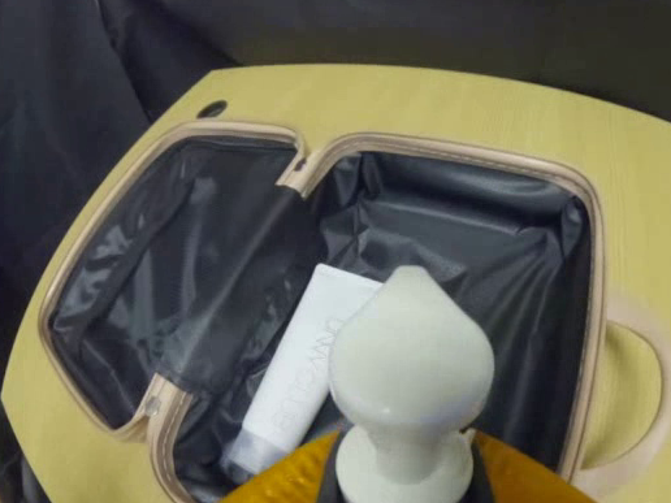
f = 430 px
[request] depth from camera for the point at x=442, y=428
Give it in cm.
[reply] about 7.1cm
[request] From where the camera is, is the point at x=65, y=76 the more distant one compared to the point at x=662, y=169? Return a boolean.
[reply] true
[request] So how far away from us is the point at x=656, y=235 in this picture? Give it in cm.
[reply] about 30.3cm
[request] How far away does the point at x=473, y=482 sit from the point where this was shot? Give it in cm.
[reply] about 9.5cm
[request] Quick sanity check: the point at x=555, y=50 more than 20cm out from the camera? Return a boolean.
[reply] true
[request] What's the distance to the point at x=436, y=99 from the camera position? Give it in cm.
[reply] about 49.6cm
